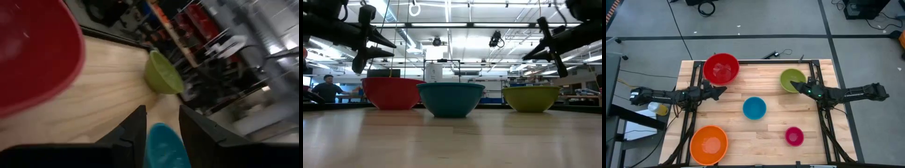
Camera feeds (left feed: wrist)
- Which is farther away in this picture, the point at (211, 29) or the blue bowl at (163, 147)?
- the point at (211, 29)
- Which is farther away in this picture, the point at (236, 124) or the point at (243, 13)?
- the point at (236, 124)
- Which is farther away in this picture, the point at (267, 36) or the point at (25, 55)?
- the point at (267, 36)
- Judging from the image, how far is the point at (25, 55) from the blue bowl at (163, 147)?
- 0.32 metres
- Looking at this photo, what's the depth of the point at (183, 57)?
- 3.18 metres
